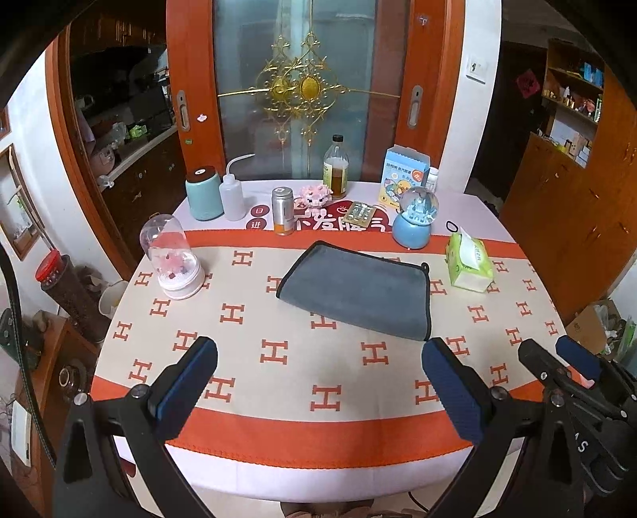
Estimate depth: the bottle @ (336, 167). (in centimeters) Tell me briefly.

The bottle @ (336, 167) lies at roughly 65.8cm from the camera.

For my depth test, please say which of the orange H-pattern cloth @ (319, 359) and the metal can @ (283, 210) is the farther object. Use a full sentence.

Looking at the orange H-pattern cloth @ (319, 359) and the metal can @ (283, 210), the one further back is the metal can.

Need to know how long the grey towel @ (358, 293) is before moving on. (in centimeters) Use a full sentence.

The overall length of the grey towel @ (358, 293) works out to 30.0cm.

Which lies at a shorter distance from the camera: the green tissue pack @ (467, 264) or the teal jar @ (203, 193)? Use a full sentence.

Measured from the camera, the closer of the green tissue pack @ (467, 264) and the teal jar @ (203, 193) is the green tissue pack.

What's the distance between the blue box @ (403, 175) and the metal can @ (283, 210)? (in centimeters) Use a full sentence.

The estimated distance from the metal can @ (283, 210) to the blue box @ (403, 175) is 35.7cm.

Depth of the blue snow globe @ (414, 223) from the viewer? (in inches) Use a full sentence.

The distance between the lens and the blue snow globe @ (414, 223) is 21.4in.

